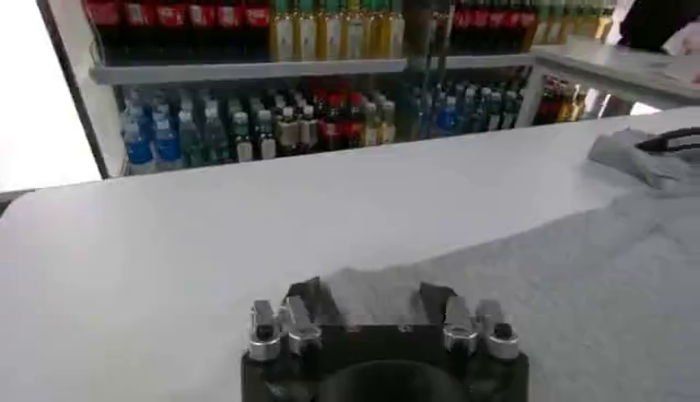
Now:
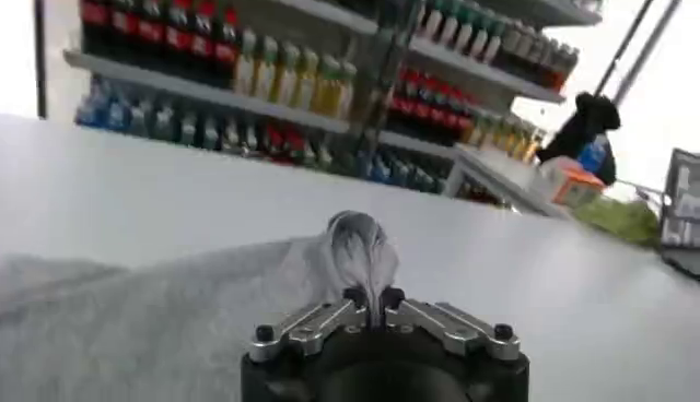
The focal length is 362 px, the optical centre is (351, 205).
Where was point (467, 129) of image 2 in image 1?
[532, 26]
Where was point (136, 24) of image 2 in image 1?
[154, 12]
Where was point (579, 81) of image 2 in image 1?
out of view
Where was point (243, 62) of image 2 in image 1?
[279, 21]
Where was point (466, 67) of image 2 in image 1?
out of view
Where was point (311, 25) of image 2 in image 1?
out of view
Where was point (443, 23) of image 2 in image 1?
out of view
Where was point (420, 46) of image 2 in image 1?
out of view
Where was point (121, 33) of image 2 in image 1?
[141, 28]
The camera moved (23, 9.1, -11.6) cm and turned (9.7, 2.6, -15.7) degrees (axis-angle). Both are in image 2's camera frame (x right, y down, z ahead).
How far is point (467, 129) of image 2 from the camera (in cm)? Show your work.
Match in image 1: (532, 26)
Lens distortion: small
Without the rotation = (532, 26) rotated by (-9.7, -2.6, 15.7) degrees = (533, 147)
Parallax in x = 533 - 467 = 66 px
Pixels from centre = 533 - 351 = 182 px
Depth = (focal length × move right - pixels from centre × move ahead) / parallax = (362 × 23 - 182 × (-11.6)) / 66 = (8326 - (-2111.2)) / 66 = 10437.2 / 66 = 158.1 cm
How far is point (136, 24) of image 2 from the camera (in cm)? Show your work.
Match in image 1: (154, 12)
Lens distortion: small
Without the rotation = (154, 12) rotated by (-9.7, -2.6, 15.7) degrees = (198, 37)
Parallax in x = 198 - 136 = 62 px
Pixels from centre = 198 - 351 = -153 px
Depth = (focal length × move right - pixels from centre × move ahead) / parallax = (362 × 23 - (-153) × (-11.6)) / 62 = (8326 - 1774.8) / 62 = 6551.2 / 62 = 105.7 cm
